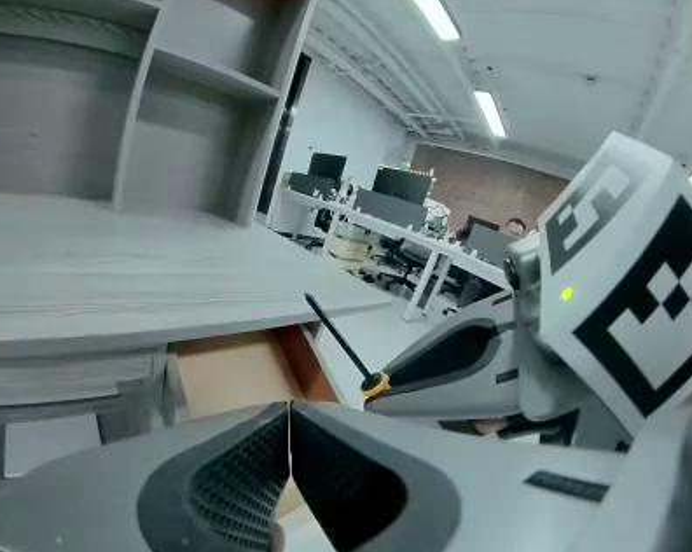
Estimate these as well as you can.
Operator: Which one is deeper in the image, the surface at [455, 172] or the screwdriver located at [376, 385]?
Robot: surface at [455, 172]
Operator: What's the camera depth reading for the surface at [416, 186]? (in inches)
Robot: 96.6
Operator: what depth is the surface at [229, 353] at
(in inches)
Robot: 12.4
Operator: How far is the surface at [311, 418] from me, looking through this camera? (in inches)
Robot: 3.5
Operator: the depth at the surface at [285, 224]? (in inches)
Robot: 151.0
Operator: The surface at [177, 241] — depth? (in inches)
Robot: 11.7
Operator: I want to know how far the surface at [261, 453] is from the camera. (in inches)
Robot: 3.0
